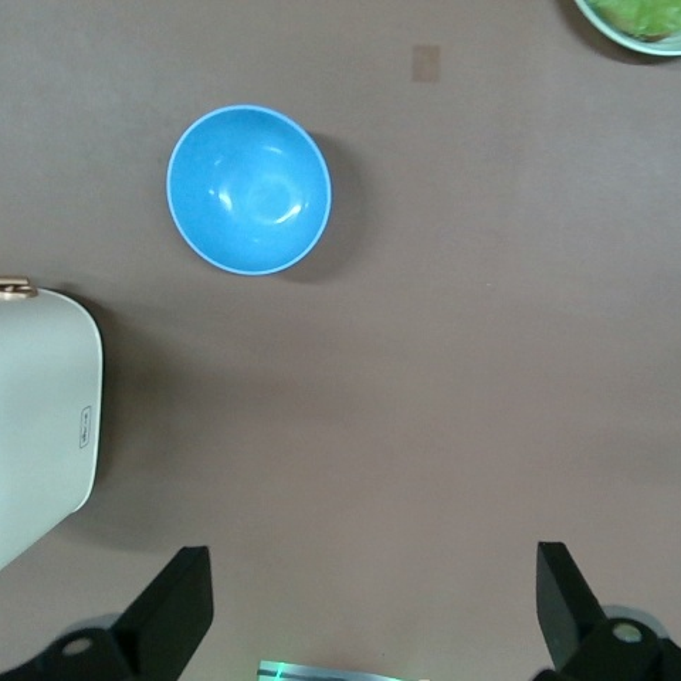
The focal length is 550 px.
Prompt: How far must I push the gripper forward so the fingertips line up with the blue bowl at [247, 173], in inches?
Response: 13.4

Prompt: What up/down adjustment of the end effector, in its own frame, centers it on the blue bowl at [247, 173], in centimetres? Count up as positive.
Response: 18.7

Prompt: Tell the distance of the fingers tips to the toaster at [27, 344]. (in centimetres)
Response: 40.4

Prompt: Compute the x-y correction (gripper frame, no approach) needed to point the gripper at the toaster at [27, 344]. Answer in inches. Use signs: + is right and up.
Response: [-11.6, 1.6]

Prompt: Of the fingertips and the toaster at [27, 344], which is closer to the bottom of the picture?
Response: the fingertips

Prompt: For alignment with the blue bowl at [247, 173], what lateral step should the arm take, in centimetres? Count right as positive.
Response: -13.6

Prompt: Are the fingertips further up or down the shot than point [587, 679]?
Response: up

